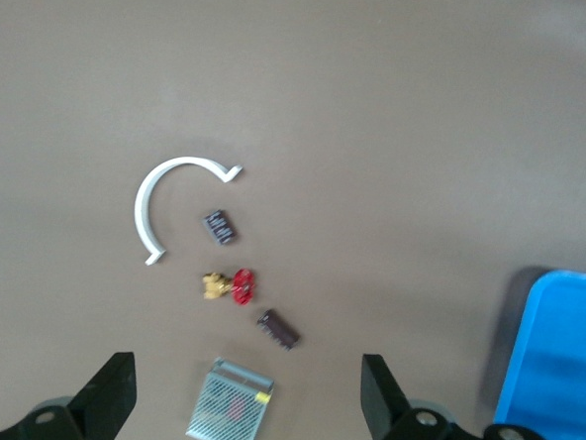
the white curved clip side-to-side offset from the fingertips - left: 2.2 inches
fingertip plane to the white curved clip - 15.4 inches
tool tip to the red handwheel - 15.0 inches
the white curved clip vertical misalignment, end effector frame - up: 4.1 inches
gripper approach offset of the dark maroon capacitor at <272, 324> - 15.5 inches
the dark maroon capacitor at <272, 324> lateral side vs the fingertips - right
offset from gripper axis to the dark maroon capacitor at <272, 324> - right: 0.4 inches and down: 4.4 inches
